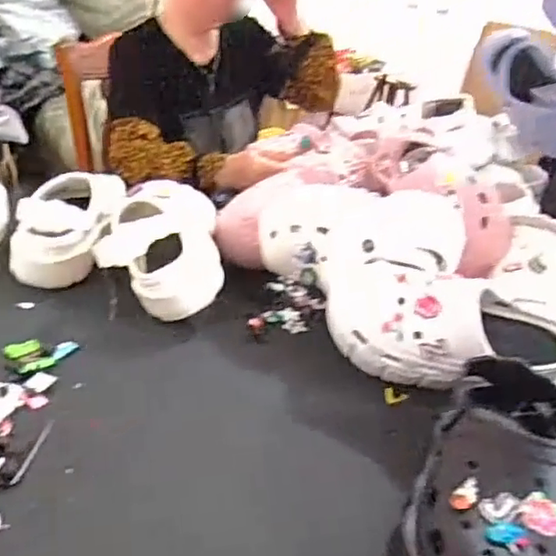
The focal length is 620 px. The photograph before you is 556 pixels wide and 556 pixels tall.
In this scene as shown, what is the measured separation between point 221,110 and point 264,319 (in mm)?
720

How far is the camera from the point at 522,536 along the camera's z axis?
0.412 m

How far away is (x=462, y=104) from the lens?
1.223 metres

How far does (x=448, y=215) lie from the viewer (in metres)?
0.721

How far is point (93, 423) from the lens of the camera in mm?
558

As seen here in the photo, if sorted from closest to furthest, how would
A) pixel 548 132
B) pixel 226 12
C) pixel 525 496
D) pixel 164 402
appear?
pixel 525 496, pixel 164 402, pixel 548 132, pixel 226 12

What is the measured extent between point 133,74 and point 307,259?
28.17 inches

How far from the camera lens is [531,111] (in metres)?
1.080

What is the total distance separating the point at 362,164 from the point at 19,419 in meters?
0.764

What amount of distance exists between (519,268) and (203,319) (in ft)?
1.282

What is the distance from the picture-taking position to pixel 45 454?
51.5cm

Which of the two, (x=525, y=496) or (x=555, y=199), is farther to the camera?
(x=555, y=199)

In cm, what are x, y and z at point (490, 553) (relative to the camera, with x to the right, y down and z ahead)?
(13.4, 17.6, 40.7)

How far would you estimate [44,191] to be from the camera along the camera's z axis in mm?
795

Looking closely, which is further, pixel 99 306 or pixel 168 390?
pixel 99 306

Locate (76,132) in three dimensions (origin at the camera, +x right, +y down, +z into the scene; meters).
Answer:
(-0.479, -0.347, 1.458)

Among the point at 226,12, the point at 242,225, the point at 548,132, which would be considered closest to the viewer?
the point at 242,225

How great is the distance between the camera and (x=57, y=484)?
49.3 centimetres

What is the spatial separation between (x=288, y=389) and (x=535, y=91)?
712 millimetres

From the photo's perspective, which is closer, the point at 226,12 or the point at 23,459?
the point at 23,459

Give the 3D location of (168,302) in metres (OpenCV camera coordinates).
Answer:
(-0.123, 0.028, 0.687)

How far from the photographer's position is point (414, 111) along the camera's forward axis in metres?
1.440

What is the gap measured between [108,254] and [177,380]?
0.171 m
